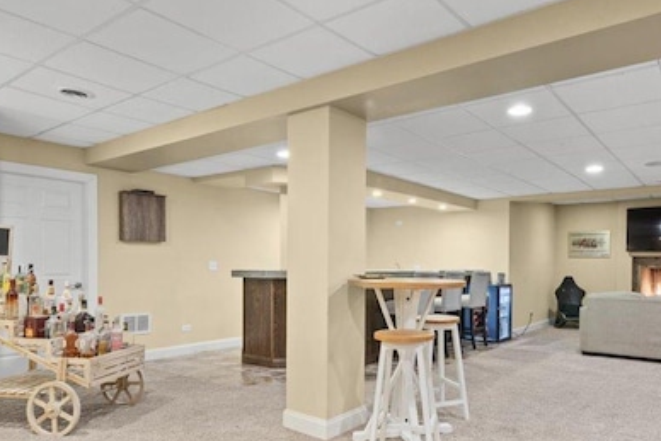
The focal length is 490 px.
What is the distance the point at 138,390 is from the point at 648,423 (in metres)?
4.17

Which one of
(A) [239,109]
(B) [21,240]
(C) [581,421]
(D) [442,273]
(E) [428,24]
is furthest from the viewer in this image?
(D) [442,273]

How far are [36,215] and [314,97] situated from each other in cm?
354

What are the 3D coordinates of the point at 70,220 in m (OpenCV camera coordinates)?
(-2.73, 0.03, 5.65)

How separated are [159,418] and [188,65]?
2525 millimetres

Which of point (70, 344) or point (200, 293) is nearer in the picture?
point (70, 344)

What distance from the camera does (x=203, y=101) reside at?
160 inches

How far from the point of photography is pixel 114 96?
400 centimetres

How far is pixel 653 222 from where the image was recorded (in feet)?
27.0

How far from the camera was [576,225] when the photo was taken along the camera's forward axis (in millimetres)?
9356

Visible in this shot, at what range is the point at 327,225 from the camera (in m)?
3.34

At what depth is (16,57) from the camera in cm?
339

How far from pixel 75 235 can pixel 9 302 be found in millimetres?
1924

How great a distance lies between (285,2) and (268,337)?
3896mm

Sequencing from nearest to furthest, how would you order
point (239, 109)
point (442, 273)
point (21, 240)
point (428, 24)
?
point (428, 24) → point (239, 109) → point (21, 240) → point (442, 273)

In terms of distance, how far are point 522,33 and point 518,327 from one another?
271 inches

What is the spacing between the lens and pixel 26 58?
341 cm

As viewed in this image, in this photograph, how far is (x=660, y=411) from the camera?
3.49 metres

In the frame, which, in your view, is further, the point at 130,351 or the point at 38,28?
the point at 130,351

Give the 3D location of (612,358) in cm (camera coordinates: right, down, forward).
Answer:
(352, 172, 562)

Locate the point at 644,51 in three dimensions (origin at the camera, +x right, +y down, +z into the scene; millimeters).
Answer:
(1621, -864, 2436)

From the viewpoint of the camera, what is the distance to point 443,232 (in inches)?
368

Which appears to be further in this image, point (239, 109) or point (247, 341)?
point (247, 341)
